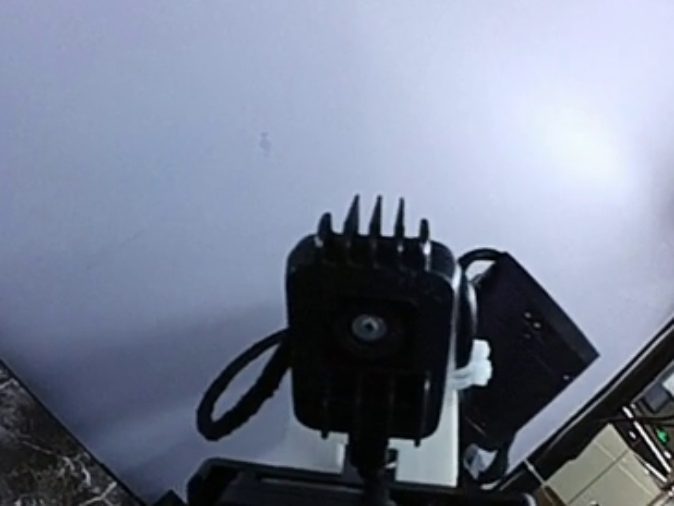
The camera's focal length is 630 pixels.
is pixel 337,289 nearer to camera compared to pixel 231,442
(1) No (2) Yes
(2)

How far from the camera would you say pixel 641,409 is?
(1) 38.4 centimeters (2) 74.8 centimeters
(2)

Work out how far pixel 632,340 is from the camera's viewpoint.
(1) 356.7 centimeters (2) 33.5 centimeters (3) 73.8 centimeters (4) 162.2 centimeters
(3)

Depth to pixel 366,124, please.
(1) 71.2 centimeters (2) 50.2 centimeters (3) 25.0 centimeters (4) 35.4 centimeters
(1)

